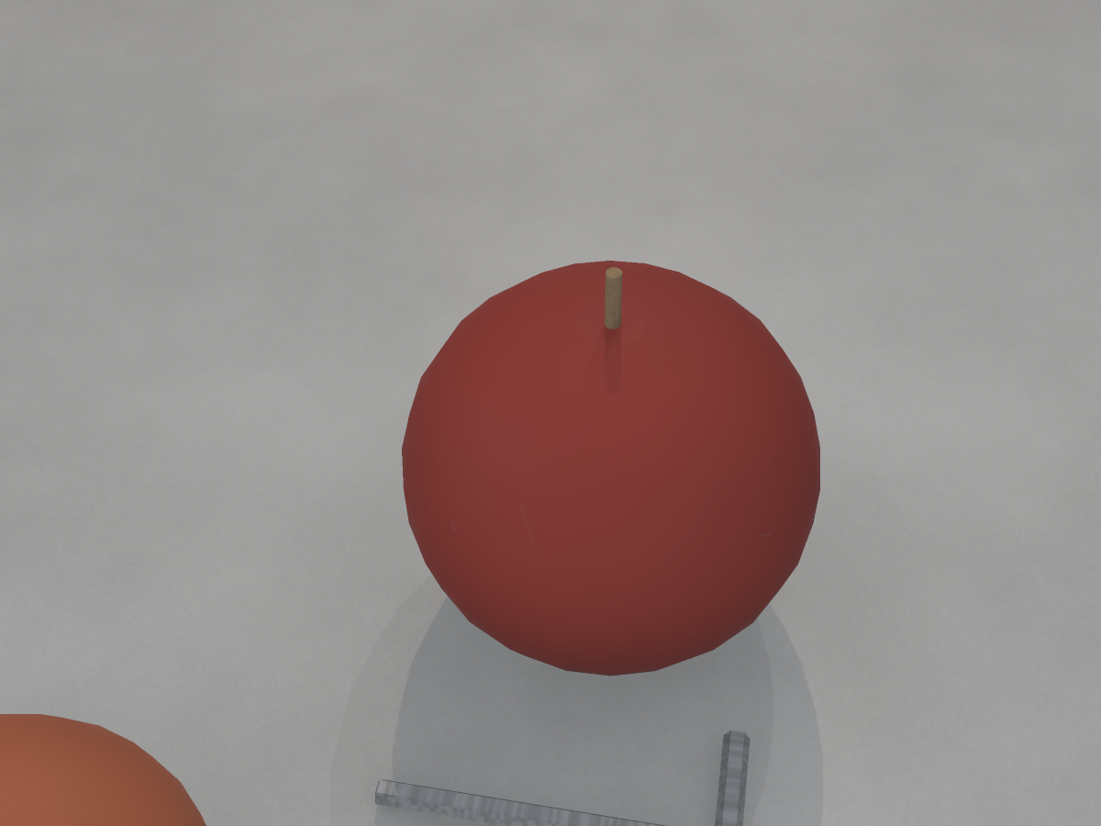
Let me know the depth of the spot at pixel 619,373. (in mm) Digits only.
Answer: 188
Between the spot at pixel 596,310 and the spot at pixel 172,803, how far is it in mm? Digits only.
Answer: 94
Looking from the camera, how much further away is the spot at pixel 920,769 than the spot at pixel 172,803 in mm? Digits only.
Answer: 45
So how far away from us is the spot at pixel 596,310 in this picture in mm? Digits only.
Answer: 196
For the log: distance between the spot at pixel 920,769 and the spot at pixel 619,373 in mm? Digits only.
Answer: 88
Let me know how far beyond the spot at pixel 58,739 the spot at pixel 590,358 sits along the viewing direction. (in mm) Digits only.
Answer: 26
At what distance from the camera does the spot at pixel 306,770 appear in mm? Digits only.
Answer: 215
